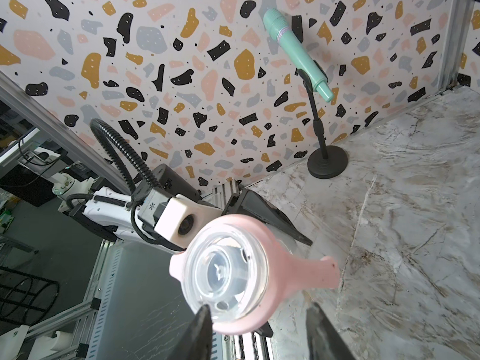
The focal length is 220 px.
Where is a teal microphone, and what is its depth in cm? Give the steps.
Position in the image: (276, 26)
Edges: (266, 11), (329, 101)
Size in pixels = √((329 − 266)² + (101 − 11)²) = 110 px
Physical size ≈ 23.5 cm
Depth = focal length × physical size ÷ size in pixels = 220 × 23.5 ÷ 110 = 47.0 cm
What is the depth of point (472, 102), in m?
0.596
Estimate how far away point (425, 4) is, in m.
0.552
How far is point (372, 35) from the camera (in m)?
0.578
